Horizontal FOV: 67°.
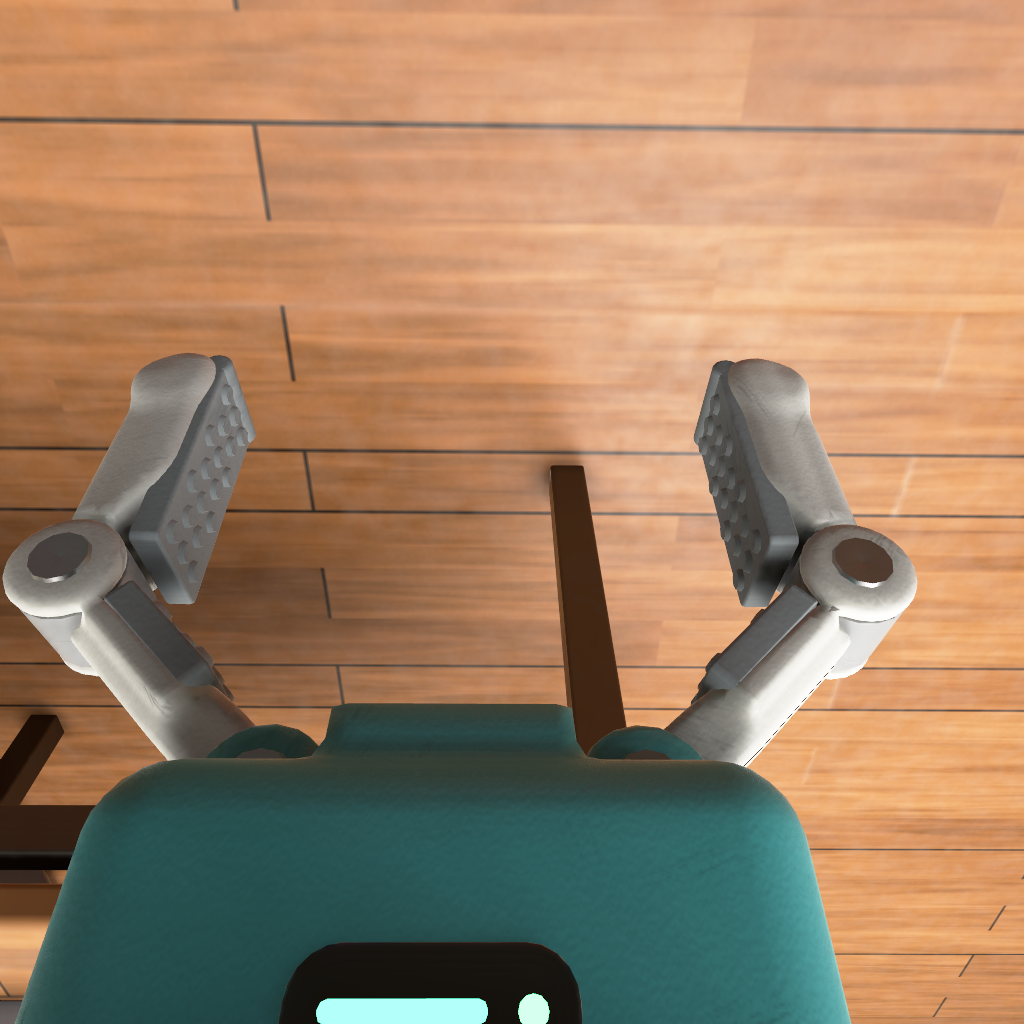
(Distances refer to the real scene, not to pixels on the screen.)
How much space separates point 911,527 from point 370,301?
98.8cm

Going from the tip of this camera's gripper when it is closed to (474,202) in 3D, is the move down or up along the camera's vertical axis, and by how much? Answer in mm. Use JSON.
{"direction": "up", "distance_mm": 403}

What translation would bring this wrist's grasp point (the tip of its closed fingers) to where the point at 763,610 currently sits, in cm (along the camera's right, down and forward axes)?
(3.4, 2.9, -3.1)

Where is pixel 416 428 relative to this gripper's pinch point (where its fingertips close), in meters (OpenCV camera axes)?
(-0.147, -0.116, 1.117)

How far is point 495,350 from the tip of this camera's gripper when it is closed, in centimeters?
107.0

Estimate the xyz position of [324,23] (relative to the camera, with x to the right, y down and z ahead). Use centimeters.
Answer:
(-22.8, -59.4, 93.6)

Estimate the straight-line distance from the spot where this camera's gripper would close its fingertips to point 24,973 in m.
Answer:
0.771

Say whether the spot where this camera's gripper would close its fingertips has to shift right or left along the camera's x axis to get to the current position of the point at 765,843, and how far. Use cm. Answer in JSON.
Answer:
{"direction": "right", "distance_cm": 2.4}

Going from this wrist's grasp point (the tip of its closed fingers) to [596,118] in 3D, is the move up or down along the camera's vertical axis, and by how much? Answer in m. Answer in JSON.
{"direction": "up", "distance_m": 0.489}

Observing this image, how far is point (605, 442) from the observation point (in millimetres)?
1251

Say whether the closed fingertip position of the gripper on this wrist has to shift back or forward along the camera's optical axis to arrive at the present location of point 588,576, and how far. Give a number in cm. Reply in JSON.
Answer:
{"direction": "forward", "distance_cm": 90.2}

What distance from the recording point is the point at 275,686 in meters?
1.550

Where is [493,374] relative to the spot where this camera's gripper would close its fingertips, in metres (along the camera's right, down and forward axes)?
(-0.023, -0.193, 1.067)

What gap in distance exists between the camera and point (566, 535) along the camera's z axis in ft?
3.608

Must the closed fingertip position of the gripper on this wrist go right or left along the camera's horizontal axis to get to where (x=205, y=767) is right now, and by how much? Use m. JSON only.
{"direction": "left", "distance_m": 0.019}

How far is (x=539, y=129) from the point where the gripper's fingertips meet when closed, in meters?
1.004

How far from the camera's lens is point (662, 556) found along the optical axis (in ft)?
4.517

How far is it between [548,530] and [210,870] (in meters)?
1.293

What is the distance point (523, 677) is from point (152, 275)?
0.963 metres

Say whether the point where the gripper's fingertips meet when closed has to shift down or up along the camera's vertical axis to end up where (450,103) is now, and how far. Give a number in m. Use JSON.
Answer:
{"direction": "up", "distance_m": 0.503}
